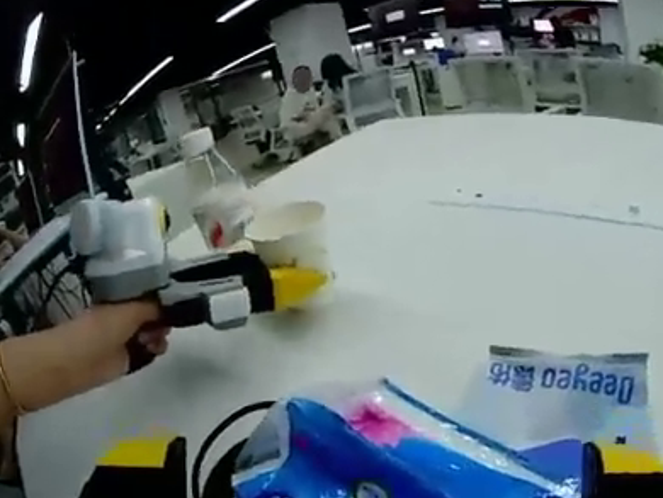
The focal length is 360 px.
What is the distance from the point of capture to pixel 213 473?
18.6 cm

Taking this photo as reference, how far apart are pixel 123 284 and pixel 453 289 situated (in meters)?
0.260

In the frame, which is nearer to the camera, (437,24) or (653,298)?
(653,298)

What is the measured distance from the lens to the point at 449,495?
0.334 ft

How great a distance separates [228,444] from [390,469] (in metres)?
0.143

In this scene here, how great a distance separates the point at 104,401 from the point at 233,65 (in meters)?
6.109

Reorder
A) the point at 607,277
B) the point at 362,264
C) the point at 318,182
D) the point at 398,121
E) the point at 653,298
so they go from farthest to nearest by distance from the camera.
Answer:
the point at 398,121, the point at 318,182, the point at 362,264, the point at 607,277, the point at 653,298

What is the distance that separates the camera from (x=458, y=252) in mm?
331

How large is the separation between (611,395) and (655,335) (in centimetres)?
8.4

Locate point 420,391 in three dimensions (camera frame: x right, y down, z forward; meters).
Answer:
(0.055, 0.090, 0.208)

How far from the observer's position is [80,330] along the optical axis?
8.13 inches

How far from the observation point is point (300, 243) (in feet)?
0.923

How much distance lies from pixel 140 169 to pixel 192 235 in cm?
562.2

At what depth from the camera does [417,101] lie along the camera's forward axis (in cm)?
336.2

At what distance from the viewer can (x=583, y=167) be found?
431mm

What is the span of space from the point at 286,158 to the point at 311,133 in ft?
2.727

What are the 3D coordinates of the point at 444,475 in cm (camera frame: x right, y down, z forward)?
(4.3, 9.0, 11.7)

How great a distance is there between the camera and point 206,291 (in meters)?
0.242

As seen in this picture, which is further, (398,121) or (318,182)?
(398,121)

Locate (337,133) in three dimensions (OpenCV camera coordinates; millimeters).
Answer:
(35, -1075, 3213)

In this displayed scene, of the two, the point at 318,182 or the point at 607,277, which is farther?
the point at 318,182

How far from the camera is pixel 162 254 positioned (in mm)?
242

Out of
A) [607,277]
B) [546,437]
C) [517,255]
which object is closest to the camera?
[546,437]
